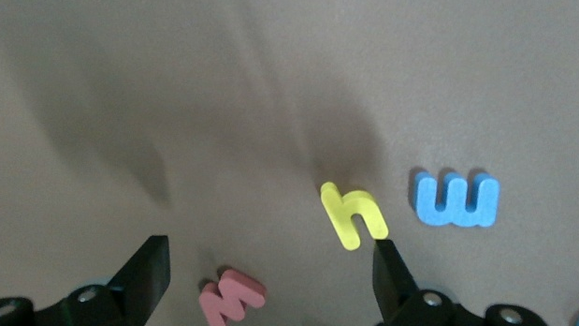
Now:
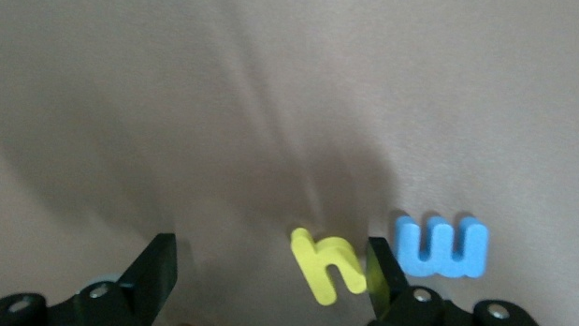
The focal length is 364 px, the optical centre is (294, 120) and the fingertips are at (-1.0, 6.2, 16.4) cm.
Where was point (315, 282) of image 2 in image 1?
[341, 229]
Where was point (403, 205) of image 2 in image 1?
[422, 162]
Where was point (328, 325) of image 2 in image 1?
[353, 267]
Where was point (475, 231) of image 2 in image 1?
[488, 186]
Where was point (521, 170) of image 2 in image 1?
[532, 130]
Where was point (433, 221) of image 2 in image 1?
[449, 177]
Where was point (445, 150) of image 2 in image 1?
[462, 112]
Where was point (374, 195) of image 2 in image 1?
[395, 153]
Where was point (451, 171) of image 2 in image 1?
[467, 132]
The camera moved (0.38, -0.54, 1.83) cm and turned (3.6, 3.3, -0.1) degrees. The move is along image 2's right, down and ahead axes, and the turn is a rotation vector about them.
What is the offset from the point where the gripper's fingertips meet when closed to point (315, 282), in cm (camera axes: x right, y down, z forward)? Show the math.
Match in image 1: (341, 229)
Lens distortion: small
Without the rotation = (341, 229) rotated by (-3.6, -3.3, 0.1) degrees = (320, 254)
Shift in y = 254 - 282 = -28 px
Pixels from centre = 254 - 120 = 134 px
Depth = (focal length * move down - pixels from centre * move ahead) / shift = (364 * (-0.54) - 134 * 1.83) / (-28) = (-196.56 - 245.22) / (-28) = -441.78 / (-28) = 15.8 cm
Right of the camera = (x - centre x) * depth / focal length = (315 - 294) * 15.8 / 364 = 0.9 cm
Down from the camera = (y - centre y) * depth / focal length = (282 - 120) * 15.8 / 364 = 7.0 cm
From the fingertips = (right, down, depth) - fingertips = (0.9, 7.0, 15.8) - (-1.0, 6.2, 16.4) = (1.9, 0.8, -0.6) cm
Would the fingertips close on that exact spot? yes
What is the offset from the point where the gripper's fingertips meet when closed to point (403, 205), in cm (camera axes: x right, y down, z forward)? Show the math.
Match in image 1: (422, 162)
Lens distortion: small
Without the rotation = (422, 162) rotated by (-3.6, -3.3, 0.1) degrees = (400, 185)
Shift in y = 185 - 205 = -20 px
Pixels from centre = 185 - 120 = 65 px
Depth = (focal length * move down - pixels from centre * move ahead) / shift = (364 * (-0.54) - 65 * 1.83) / (-20) = (-196.56 - 118.95) / (-20) = -315.51 / (-20) = 15.8 cm
Right of the camera = (x - centre x) * depth / focal length = (403 - 294) * 15.8 / 364 = 4.7 cm
Down from the camera = (y - centre y) * depth / focal length = (205 - 120) * 15.8 / 364 = 3.7 cm
From the fingertips = (right, down, depth) - fingertips = (4.7, 3.7, 15.8) - (-1.0, 6.2, 16.4) = (5.7, -2.5, -0.6) cm
Would the fingertips close on that exact spot? no
